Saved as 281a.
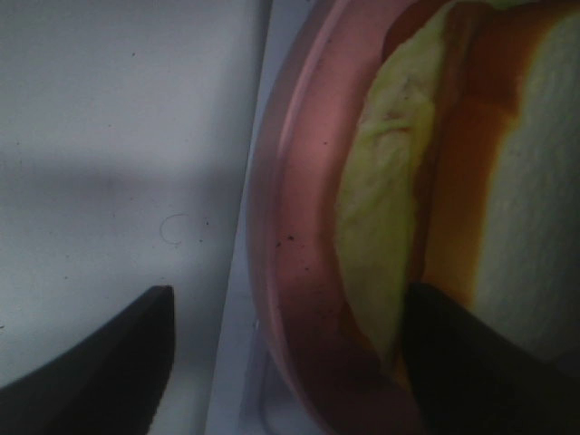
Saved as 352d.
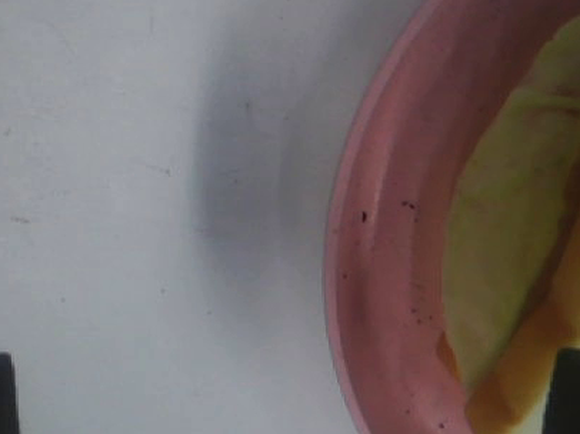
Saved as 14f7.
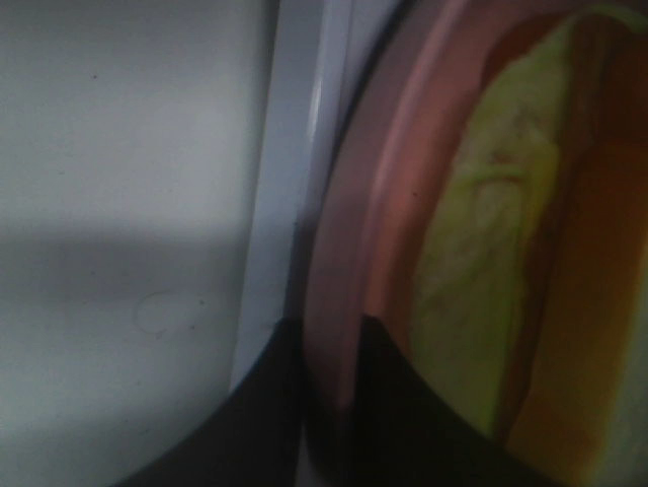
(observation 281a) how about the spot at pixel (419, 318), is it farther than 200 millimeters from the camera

no

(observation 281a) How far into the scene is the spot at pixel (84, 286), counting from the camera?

182 millimeters

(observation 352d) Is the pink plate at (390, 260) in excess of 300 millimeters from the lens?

no

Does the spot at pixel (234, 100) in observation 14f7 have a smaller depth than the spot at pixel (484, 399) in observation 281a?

no

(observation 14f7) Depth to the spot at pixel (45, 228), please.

138 millimeters

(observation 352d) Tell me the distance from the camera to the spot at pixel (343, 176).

195 millimeters

